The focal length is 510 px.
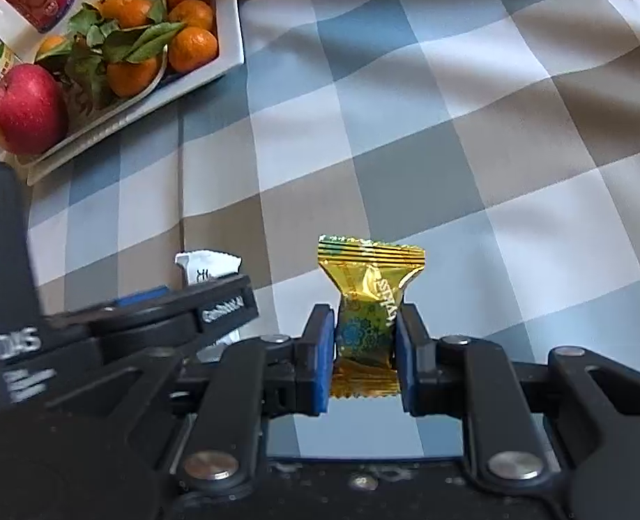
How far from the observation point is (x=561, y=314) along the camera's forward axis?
0.228 meters

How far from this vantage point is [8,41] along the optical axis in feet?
2.098

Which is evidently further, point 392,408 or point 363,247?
point 392,408

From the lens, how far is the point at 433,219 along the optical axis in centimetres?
27.3

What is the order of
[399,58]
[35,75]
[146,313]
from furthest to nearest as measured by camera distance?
[35,75]
[399,58]
[146,313]

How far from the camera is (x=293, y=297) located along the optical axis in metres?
0.294

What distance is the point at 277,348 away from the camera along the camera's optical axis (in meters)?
0.103

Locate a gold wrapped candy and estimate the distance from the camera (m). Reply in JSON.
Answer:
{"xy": [370, 297], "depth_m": 0.139}

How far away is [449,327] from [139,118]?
305 millimetres

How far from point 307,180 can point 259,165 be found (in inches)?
1.53

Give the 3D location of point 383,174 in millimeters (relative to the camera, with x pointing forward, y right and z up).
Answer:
(295, 36, 49)

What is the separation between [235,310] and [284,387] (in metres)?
0.112

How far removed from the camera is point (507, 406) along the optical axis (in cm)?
7.2

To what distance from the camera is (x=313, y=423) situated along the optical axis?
264mm

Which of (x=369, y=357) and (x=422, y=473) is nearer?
(x=422, y=473)

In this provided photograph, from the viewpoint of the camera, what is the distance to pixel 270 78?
1.174ft

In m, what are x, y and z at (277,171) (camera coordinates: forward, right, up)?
(0.328, -0.028, 0.056)

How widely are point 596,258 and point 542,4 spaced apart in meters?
0.172
